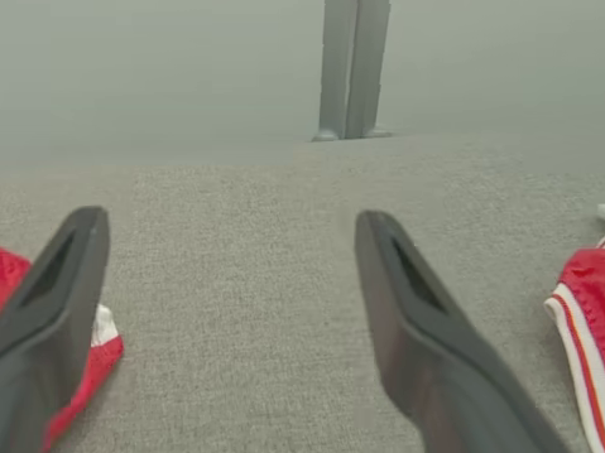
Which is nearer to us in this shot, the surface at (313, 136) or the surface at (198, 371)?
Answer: surface at (198, 371)
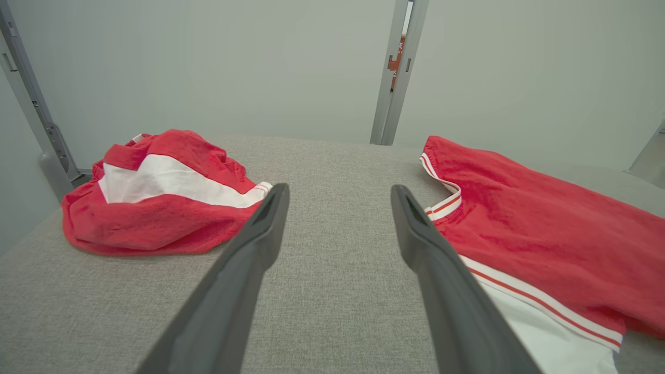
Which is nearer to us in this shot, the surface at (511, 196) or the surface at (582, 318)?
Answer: surface at (582, 318)
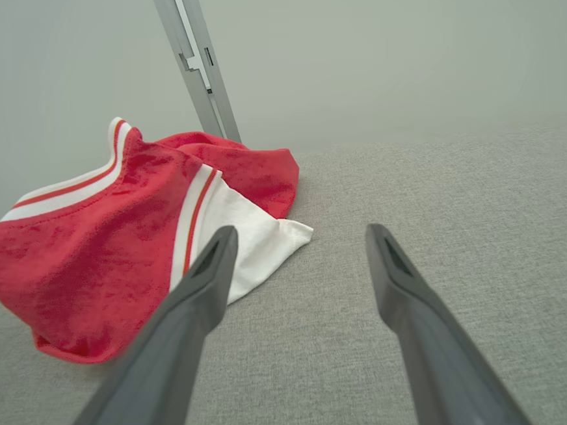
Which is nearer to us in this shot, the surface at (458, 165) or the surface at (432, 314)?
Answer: surface at (432, 314)
